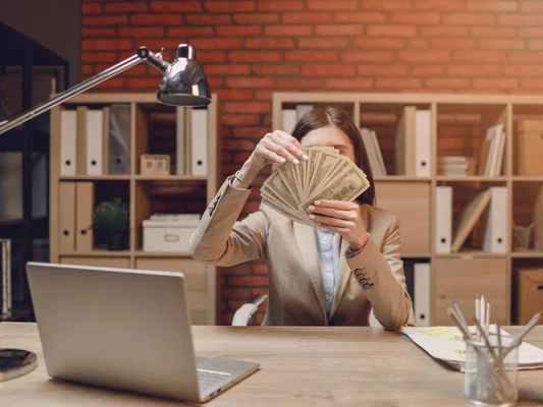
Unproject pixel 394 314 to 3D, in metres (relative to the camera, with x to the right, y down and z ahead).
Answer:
(0.32, 0.29, 1.33)

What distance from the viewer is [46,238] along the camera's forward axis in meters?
2.96

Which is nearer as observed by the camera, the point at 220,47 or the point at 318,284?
the point at 318,284

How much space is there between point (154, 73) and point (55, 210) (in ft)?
3.29

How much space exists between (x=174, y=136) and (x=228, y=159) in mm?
341

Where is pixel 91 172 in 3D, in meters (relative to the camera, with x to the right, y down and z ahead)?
(-0.92, -0.16, 2.61)

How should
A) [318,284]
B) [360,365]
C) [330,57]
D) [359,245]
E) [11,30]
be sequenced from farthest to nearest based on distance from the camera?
[330,57] > [11,30] > [318,284] > [359,245] > [360,365]

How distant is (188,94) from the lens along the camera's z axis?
1.08 metres

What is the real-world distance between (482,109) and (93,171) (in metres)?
2.09

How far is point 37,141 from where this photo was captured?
112 inches

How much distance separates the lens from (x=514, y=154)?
2.69 meters

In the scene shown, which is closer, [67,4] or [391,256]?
[391,256]

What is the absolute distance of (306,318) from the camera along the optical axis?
160cm

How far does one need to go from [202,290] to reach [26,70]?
1.40 meters

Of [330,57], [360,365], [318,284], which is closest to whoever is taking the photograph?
[360,365]

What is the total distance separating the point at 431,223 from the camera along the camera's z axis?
2575 mm

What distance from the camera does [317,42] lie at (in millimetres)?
2993

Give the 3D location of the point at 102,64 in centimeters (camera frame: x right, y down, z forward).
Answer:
(-100, -82, 304)

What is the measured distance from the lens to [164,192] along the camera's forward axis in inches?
116

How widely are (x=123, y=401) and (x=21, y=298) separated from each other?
2.03 m

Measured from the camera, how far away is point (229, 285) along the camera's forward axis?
3017 mm

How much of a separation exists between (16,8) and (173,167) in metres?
1.22
